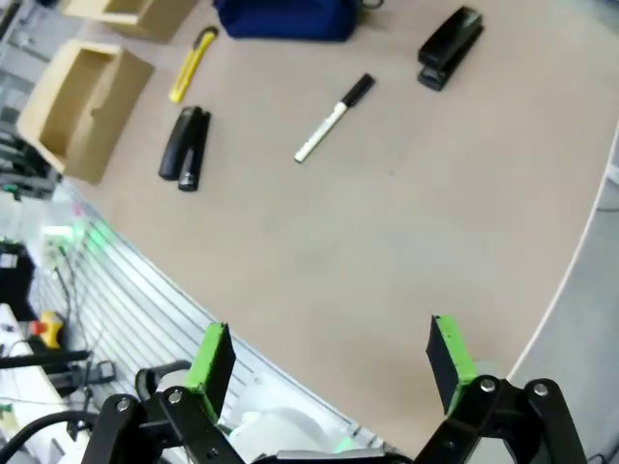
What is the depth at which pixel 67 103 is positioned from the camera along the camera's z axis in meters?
0.580

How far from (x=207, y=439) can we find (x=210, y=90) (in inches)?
20.15

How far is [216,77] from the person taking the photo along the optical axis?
19.23 inches

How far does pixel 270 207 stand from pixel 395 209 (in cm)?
15.1

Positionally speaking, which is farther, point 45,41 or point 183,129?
point 45,41

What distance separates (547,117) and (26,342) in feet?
3.968

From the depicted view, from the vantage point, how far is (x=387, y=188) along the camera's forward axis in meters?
0.380

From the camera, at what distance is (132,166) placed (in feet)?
1.751

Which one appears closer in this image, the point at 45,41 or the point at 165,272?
the point at 165,272

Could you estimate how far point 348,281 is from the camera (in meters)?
0.385

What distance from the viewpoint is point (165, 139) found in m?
0.510

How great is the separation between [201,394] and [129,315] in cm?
71.1

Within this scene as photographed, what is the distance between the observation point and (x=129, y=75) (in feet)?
1.679

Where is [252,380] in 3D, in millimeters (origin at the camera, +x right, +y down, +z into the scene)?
(-97, 239, 561)

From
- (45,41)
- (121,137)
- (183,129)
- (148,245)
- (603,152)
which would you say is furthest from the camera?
(45,41)

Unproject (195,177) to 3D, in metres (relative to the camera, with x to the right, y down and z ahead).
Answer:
(-0.159, -0.087, 0.470)

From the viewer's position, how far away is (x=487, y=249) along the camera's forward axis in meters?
0.335

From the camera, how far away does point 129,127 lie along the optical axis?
21.73 inches

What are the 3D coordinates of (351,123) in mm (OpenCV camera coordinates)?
(49, -138, 403)

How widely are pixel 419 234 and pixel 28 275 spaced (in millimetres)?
2377

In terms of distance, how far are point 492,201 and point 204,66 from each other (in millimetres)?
463

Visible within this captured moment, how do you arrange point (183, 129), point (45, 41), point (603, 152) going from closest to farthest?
point (603, 152) → point (183, 129) → point (45, 41)
